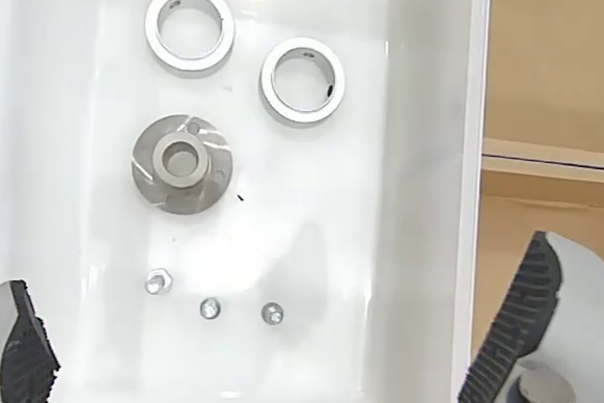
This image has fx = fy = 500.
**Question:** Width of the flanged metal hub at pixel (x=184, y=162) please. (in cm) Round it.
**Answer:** 5 centimetres

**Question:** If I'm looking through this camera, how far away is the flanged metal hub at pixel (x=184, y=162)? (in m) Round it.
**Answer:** 0.27 metres

